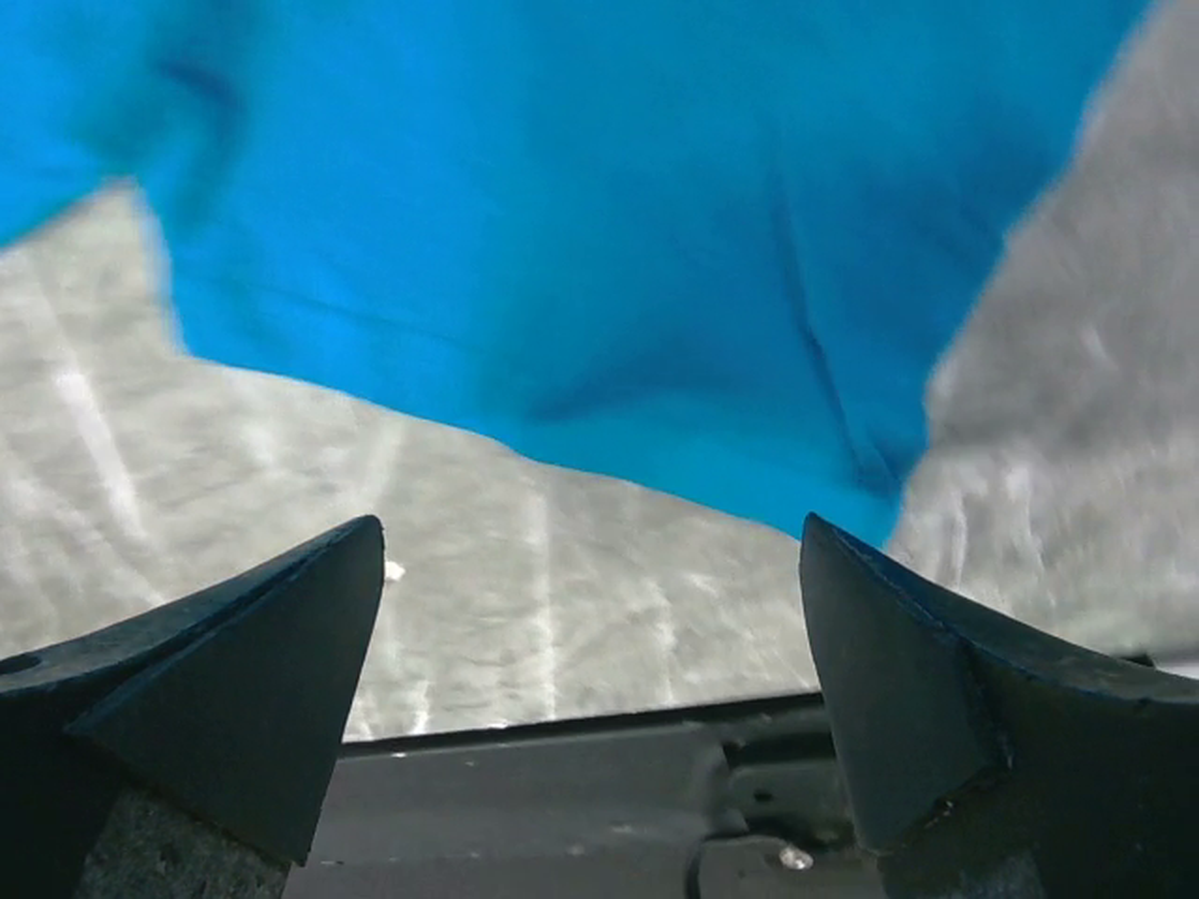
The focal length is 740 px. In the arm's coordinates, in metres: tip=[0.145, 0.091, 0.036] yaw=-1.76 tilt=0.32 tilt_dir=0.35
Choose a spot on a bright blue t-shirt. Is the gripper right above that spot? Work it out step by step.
Bright blue t-shirt: pixel (667, 244)
Where the gripper would land: (616, 449)
Gap right in the picture ≈ 0.011 m
Gap up in the picture ≈ 0.050 m
Picture right, in the arm's axes = (cos(yaw), sin(yaw)) = (cos(-1.76), sin(-1.76)) = (-0.188, -0.982)
Picture up, in the arm's axes = (-sin(yaw), cos(yaw)) = (0.982, -0.188)
Move = gap right · picture right + gap up · picture up = 0.011 · (-0.188, -0.982) + 0.050 · (0.982, -0.188) = (0.047, -0.020) m
Target = tip + move = (0.145, 0.091) + (0.047, -0.020) = (0.192, 0.071) m
Distance to move = √(0.047² + (-0.020)²) = 0.051 m
Lined up (within 0.02 m)? 0.051 ≥ 0.02, so no
